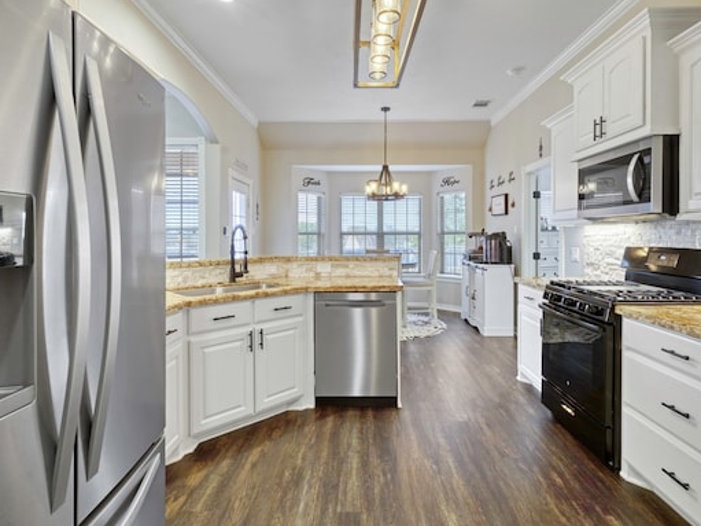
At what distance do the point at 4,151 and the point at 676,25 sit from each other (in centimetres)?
301

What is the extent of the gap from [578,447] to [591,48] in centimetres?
315

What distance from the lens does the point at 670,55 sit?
220 centimetres

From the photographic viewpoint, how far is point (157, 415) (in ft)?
4.01

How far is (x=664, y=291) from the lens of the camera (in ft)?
7.80

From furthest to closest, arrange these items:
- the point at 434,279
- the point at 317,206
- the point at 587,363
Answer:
the point at 317,206 > the point at 434,279 > the point at 587,363

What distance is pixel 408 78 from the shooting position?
14.3ft

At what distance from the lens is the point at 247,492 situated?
2.01 meters

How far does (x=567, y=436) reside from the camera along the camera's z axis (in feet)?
8.45

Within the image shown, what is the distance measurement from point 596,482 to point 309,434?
159 centimetres

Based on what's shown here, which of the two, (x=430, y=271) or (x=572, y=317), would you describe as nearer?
(x=572, y=317)

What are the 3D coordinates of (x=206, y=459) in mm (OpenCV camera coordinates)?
(-813, 1103, 2310)

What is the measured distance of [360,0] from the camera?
2063 millimetres

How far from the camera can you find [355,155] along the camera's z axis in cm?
647

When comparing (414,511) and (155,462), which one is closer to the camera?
(155,462)

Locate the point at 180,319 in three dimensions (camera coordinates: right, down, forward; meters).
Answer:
(-0.93, 0.31, 2.23)

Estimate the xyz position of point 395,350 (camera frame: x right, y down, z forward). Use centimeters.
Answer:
(33, 64, 300)

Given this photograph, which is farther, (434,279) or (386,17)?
(434,279)

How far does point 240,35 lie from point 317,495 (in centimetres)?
347

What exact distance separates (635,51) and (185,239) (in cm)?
445

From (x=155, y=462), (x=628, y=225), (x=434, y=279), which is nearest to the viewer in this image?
(x=155, y=462)

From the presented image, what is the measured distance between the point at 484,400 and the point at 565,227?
1.92 m

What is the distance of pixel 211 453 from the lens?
7.77ft
